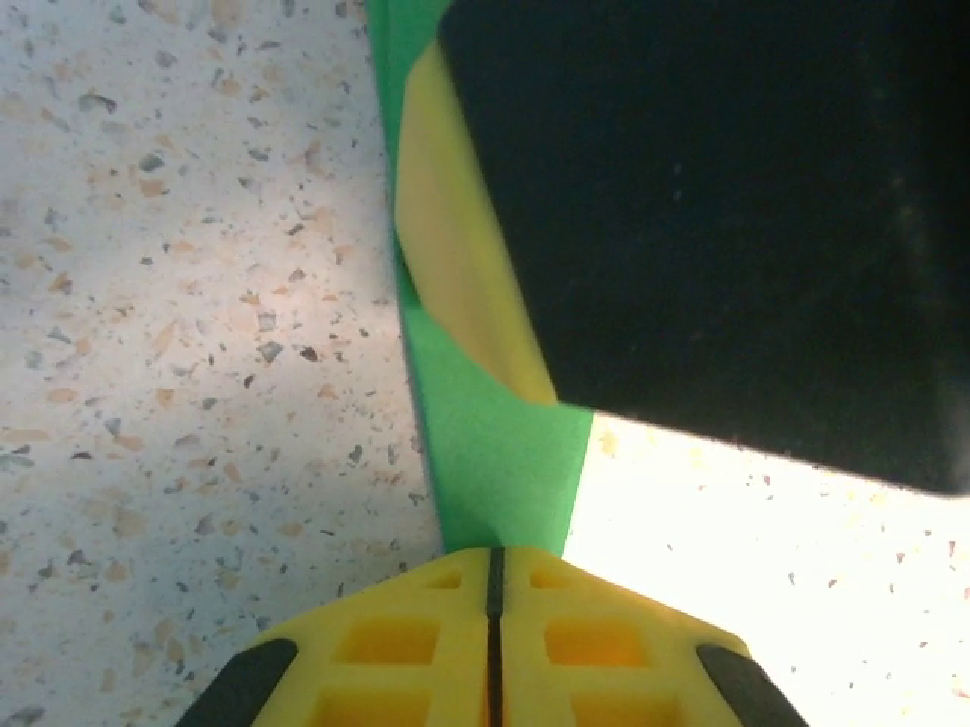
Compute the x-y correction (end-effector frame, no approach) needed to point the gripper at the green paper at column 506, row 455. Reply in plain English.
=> 0.1in to the right and 0.7in up to line up with the green paper at column 506, row 455.
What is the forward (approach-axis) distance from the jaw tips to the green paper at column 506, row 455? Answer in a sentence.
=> The green paper at column 506, row 455 is 0.4in ahead.
